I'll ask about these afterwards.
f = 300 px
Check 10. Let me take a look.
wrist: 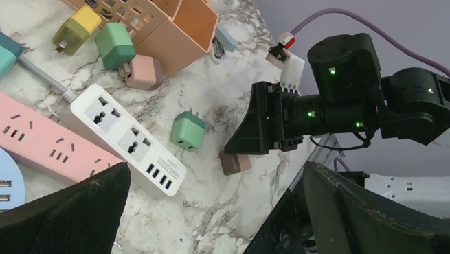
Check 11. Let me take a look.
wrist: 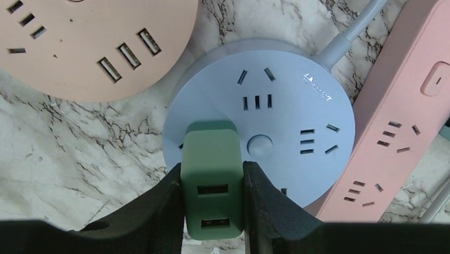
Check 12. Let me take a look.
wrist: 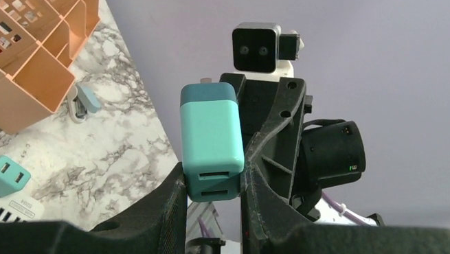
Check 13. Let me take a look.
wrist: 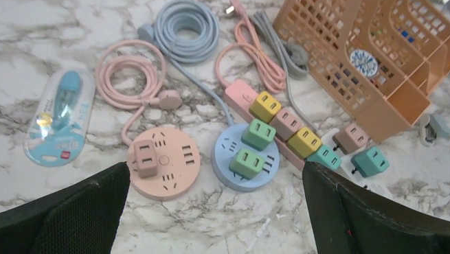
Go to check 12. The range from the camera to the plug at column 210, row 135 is 0.127 m.
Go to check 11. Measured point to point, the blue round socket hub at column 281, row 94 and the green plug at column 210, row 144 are 0.047 m apart.
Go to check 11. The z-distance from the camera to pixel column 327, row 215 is 0.192 m.
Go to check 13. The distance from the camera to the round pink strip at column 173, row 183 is 0.430 m.
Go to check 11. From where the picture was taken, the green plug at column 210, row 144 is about 0.135 m away.
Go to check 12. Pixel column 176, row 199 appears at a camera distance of 0.098 m.
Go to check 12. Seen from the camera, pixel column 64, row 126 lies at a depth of 0.509 m.
